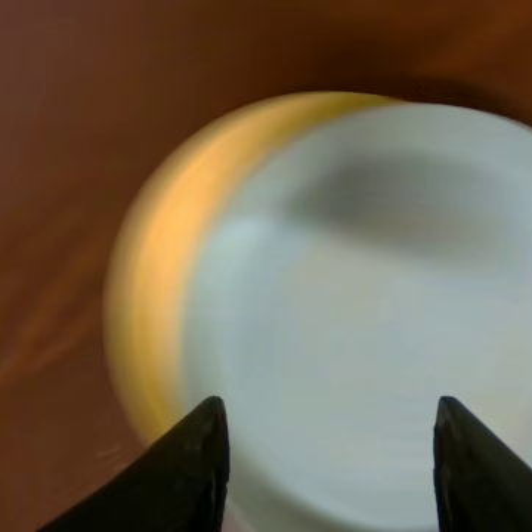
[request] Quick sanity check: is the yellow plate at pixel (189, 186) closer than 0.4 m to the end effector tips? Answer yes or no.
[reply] yes
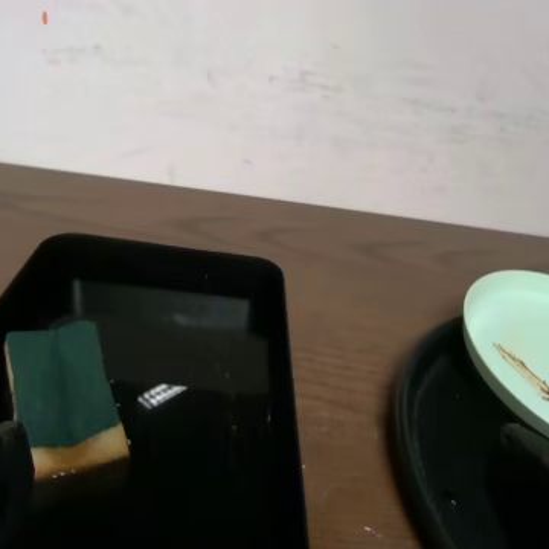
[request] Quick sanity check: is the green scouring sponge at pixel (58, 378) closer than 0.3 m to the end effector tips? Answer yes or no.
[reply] yes
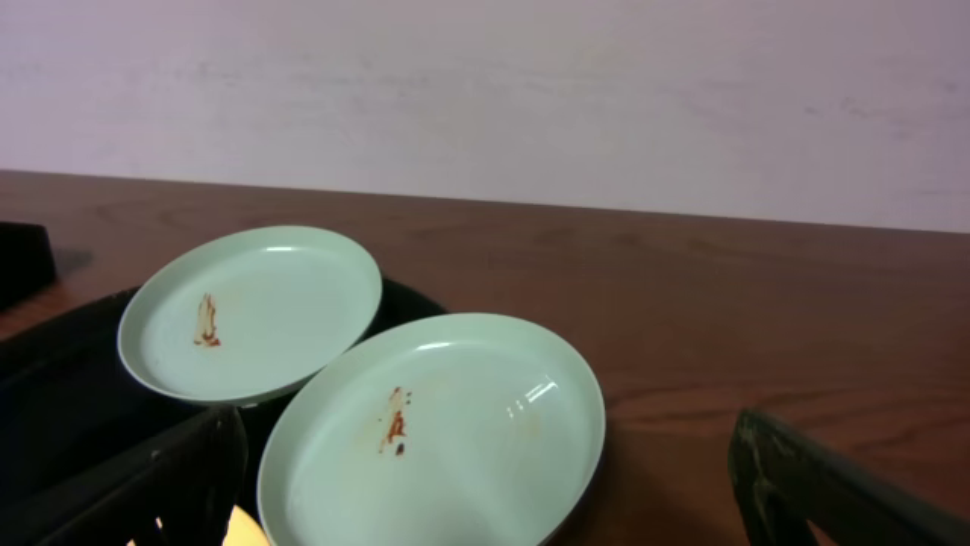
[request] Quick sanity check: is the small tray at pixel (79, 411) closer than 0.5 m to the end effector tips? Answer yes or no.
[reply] yes
